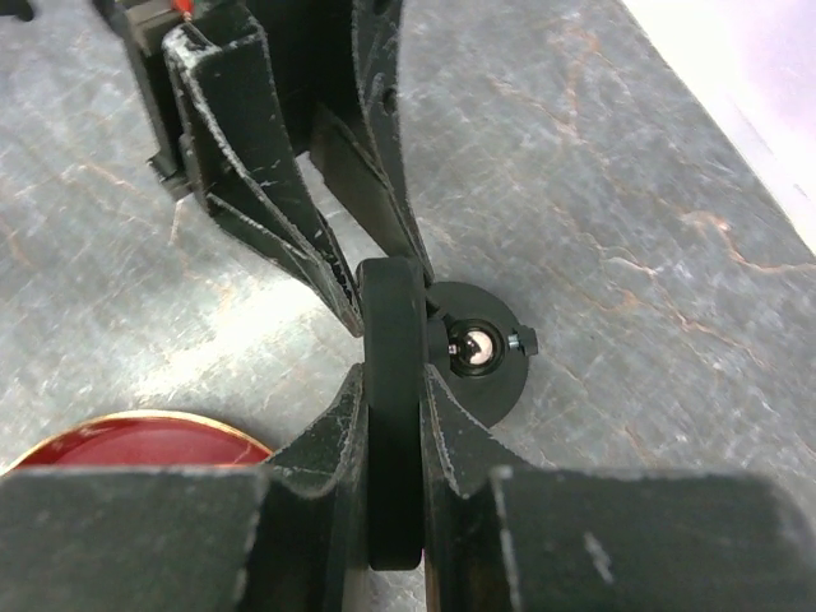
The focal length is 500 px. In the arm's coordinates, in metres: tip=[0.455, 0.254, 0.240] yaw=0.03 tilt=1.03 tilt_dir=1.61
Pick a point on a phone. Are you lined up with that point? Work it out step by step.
Phone: pixel (393, 421)
Spot straight below the gripper: (399, 376)
Offset right in the image ≈ 0.000 m
Offset up in the image ≈ -0.011 m
Image right, in the arm's axes = (cos(yaw), sin(yaw)) = (cos(0.03), sin(0.03)) = (1.000, 0.030)
Image up, in the arm's axes = (-sin(yaw), cos(yaw)) = (-0.030, 1.000)
Move = offset right · image right + offset up · image up = 0.000 · (1.000, 0.030) + (-0.011) · (-0.030, 1.000) = (0.000, -0.011) m
Goal = tip + move = (0.455, 0.254) + (0.000, -0.011) = (0.455, 0.243) m
Distance to move = √(0.000² + (-0.011)²) = 0.011 m
Lined up (within 0.02 m)? 0.011 < 0.02, so yes
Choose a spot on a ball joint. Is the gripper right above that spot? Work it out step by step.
Ball joint: pixel (474, 344)
Spot straight below the gripper: (399, 376)
Offset right in the image ≈ 0.047 m
Offset up in the image ≈ 0.026 m
Image right, in the arm's axes = (cos(yaw), sin(yaw)) = (cos(0.03), sin(0.03)) = (1.000, 0.030)
Image up, in the arm's axes = (-sin(yaw), cos(yaw)) = (-0.030, 1.000)
Move = offset right · image right + offset up · image up = 0.047 · (1.000, 0.030) + 0.026 · (-0.030, 1.000) = (0.046, 0.027) m
Goal = tip + move = (0.455, 0.254) + (0.046, 0.027) = (0.501, 0.281) m
Distance to move = √(0.046² + 0.027²) = 0.053 m
Lined up (within 0.02 m)? 0.053 ≥ 0.02, so no
